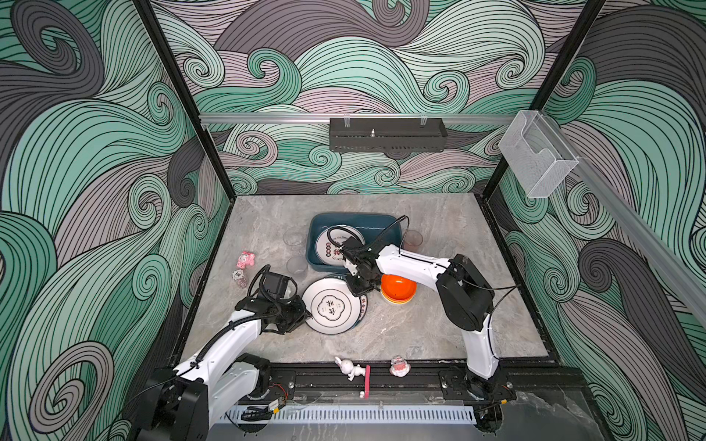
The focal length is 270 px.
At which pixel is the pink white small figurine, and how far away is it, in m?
(399, 367), 0.749 m
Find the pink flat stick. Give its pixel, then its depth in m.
(367, 368), 0.739 m
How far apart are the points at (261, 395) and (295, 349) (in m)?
0.15
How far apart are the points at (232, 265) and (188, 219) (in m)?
0.23
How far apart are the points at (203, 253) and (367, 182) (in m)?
0.75
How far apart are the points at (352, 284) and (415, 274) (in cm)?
27.7
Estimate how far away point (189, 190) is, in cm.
96.1
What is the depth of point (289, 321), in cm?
73.8
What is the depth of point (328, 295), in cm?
91.0
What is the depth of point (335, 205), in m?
1.20
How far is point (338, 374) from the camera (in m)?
0.77
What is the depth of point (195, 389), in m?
0.40
